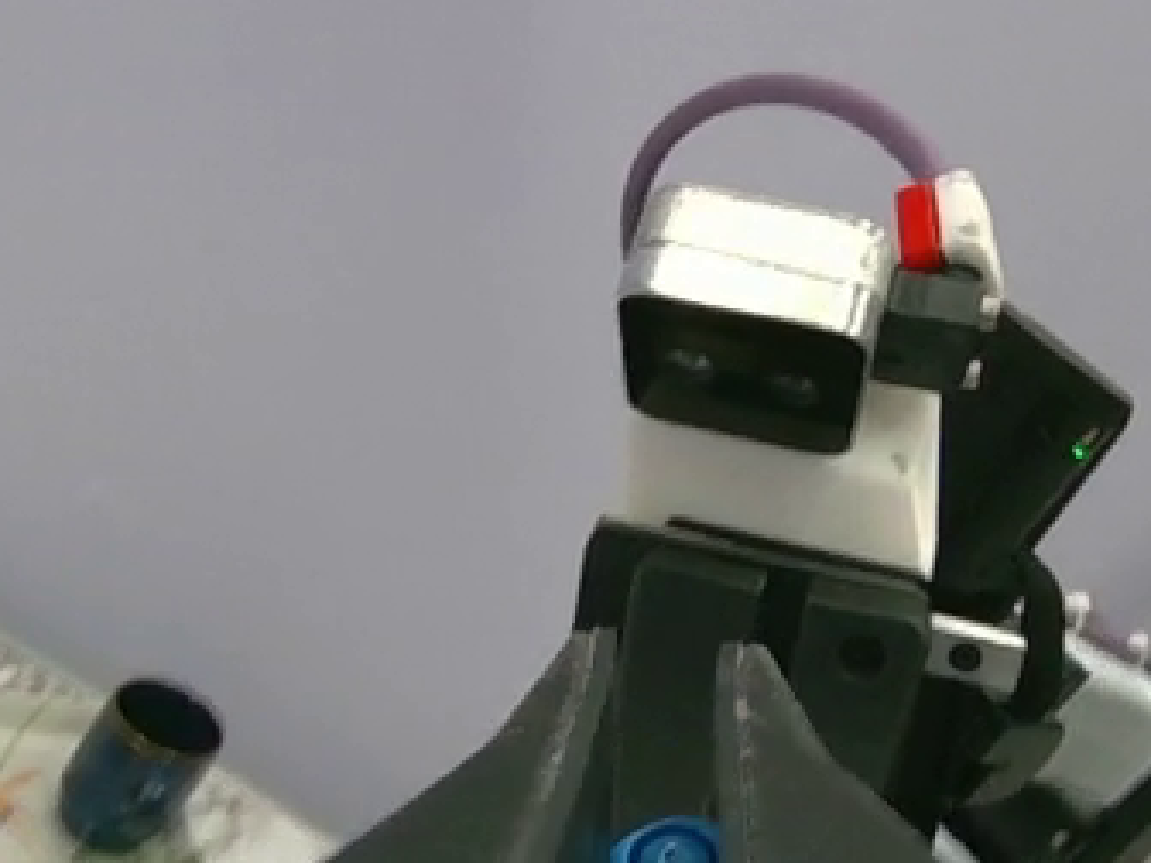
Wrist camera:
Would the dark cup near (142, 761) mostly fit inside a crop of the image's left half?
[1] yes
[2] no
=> 1
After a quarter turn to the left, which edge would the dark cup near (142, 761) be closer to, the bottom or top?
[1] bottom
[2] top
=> 1
